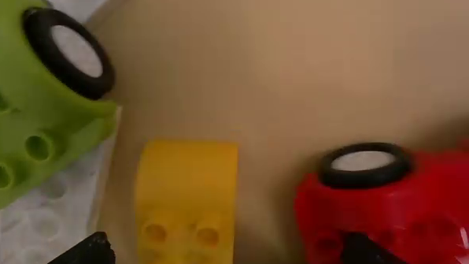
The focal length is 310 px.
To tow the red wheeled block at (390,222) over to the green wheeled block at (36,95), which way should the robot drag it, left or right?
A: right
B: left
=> B
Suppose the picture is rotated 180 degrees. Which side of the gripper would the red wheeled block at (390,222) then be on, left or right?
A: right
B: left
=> B
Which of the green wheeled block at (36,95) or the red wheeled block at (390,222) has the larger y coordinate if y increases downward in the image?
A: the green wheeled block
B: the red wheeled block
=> B
